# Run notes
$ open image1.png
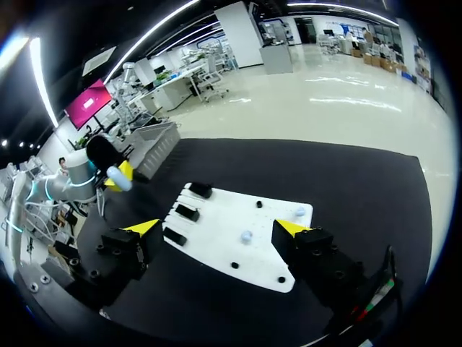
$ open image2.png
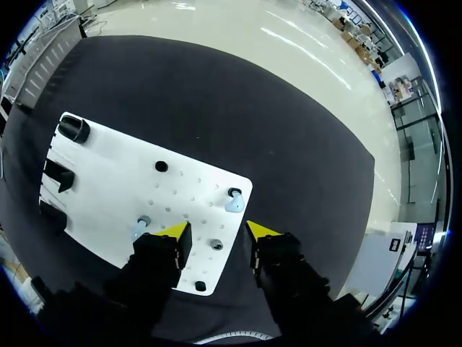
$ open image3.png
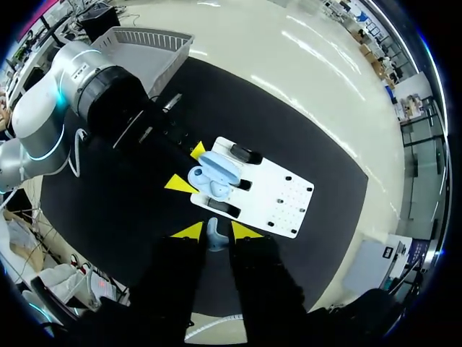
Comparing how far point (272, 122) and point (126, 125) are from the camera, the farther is point (272, 122).
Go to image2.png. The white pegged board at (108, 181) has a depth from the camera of 0.14 m.
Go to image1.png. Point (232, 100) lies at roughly 2.66 m from the camera.
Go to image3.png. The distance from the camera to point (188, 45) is 0.29 m.
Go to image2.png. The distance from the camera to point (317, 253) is 0.19 m.
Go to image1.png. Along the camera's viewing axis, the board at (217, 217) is 0.29 m out.
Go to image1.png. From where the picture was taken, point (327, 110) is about 1.55 m away.
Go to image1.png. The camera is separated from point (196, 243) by 0.27 m.
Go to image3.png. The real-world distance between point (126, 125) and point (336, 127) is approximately 0.60 m.
